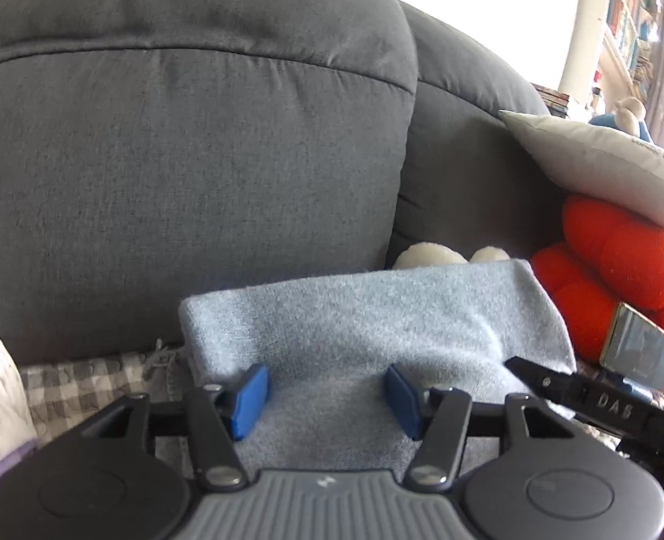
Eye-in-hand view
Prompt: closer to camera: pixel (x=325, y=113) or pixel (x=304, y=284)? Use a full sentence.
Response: Comparing pixel (x=325, y=113) with pixel (x=304, y=284), the nearer to the camera is pixel (x=304, y=284).

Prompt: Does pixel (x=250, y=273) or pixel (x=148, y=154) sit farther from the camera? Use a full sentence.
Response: Seen from the camera, of pixel (x=250, y=273) and pixel (x=148, y=154) the further one is pixel (x=250, y=273).

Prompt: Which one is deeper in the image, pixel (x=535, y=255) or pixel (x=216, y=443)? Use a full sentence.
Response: Between pixel (x=216, y=443) and pixel (x=535, y=255), the object deeper in the scene is pixel (x=535, y=255).

